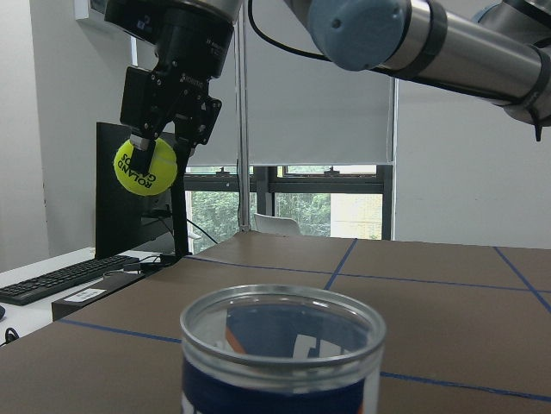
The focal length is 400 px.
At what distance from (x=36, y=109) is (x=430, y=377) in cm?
219.4

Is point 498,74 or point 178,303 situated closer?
point 498,74

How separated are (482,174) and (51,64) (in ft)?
7.808

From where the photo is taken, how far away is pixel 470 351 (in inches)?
22.08

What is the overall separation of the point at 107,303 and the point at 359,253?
0.657 m

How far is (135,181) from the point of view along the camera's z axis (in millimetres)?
410

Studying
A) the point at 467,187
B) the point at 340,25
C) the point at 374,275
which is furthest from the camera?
the point at 467,187

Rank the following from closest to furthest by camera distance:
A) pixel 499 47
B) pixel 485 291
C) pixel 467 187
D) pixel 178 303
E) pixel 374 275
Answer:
1. pixel 499 47
2. pixel 178 303
3. pixel 485 291
4. pixel 374 275
5. pixel 467 187

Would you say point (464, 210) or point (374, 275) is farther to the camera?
point (464, 210)

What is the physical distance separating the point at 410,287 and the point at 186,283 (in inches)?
18.51

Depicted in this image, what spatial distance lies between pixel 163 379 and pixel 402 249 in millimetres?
821

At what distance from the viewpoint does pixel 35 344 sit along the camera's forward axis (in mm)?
584

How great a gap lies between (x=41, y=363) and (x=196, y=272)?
0.418 meters

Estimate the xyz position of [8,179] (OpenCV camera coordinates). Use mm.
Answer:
(-1428, -154, 2127)

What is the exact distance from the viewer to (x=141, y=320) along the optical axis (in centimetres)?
66.8

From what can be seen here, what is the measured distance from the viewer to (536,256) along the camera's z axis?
1.057 meters

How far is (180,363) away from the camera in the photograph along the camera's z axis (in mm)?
532

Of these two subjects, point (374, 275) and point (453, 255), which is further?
point (453, 255)

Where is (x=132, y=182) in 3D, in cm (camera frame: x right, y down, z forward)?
(-14.7, -2.7, 41.0)

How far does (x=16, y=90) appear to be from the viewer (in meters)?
2.048

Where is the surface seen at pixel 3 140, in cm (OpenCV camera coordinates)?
(-144.1, -36.2, 210.4)

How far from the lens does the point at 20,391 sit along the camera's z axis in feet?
1.536

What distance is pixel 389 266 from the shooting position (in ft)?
3.195
